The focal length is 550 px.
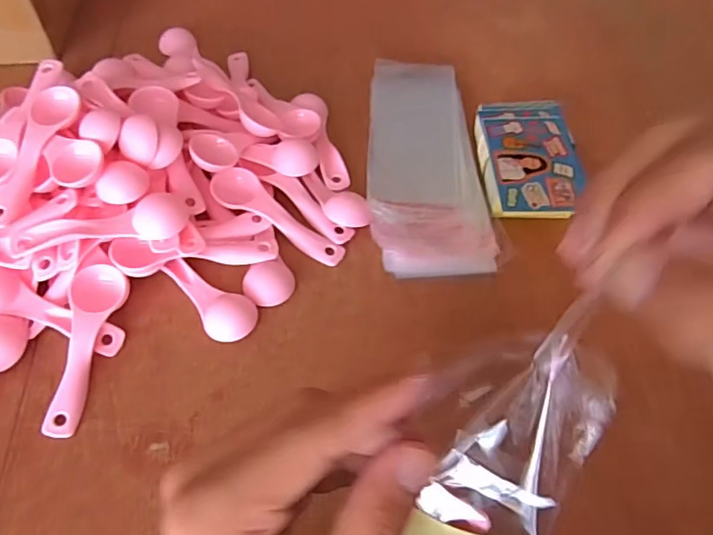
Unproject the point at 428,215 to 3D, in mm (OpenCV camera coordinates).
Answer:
(55, -40, 432)

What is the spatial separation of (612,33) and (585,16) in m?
0.04

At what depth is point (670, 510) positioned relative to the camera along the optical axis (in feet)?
1.03

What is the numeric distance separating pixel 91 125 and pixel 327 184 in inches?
7.18

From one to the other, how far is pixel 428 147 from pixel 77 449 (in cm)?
35.2

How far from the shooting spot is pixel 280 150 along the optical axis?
1.473 feet

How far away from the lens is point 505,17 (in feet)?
1.98

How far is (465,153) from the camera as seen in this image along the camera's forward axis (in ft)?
1.56

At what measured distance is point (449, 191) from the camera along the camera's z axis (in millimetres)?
450

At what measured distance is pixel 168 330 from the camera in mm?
375

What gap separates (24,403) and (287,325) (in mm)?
179

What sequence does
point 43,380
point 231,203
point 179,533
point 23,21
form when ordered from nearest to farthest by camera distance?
point 179,533 → point 43,380 → point 231,203 → point 23,21

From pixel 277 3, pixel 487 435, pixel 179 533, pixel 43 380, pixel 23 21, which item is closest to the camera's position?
pixel 179 533

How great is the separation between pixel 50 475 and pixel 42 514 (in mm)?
23

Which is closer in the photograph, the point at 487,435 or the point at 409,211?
the point at 487,435

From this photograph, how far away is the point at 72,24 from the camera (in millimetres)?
586

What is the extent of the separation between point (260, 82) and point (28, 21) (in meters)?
0.23

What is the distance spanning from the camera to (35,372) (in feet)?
1.16

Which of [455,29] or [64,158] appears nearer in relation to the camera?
[64,158]

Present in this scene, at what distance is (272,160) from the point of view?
444 millimetres

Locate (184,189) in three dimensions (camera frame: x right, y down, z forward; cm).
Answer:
(-13.2, -5.9, 41.3)

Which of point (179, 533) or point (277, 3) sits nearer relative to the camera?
point (179, 533)

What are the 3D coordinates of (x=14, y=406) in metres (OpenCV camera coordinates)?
(-0.222, 0.090, 0.338)
